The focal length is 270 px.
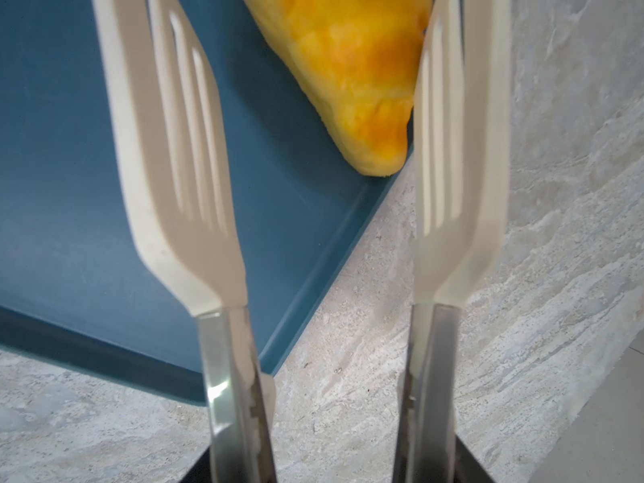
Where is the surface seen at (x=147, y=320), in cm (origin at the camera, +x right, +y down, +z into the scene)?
(-8.8, 3.8, 13.9)

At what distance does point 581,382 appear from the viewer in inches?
9.25

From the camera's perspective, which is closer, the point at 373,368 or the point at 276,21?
the point at 276,21

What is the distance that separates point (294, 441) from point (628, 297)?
0.298 meters

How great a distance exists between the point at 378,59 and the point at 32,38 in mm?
126

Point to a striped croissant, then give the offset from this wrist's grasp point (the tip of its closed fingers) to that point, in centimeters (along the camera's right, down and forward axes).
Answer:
(356, 83), offset (1.0, -10.8, 0.7)

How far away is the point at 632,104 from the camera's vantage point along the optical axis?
17.8 centimetres

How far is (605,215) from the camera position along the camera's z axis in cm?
19.5

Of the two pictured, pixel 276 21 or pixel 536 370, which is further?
pixel 536 370

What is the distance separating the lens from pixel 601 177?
186 millimetres

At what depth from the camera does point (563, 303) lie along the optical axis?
206mm

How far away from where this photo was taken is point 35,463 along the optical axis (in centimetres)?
14.5

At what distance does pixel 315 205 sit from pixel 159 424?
0.150 m

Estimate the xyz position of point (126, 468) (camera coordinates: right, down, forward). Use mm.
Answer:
(-117, 127, 157)

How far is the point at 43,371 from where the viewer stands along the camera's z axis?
0.137m

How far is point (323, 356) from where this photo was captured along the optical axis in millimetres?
170

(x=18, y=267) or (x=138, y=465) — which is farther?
(x=138, y=465)

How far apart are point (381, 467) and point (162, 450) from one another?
0.159 m
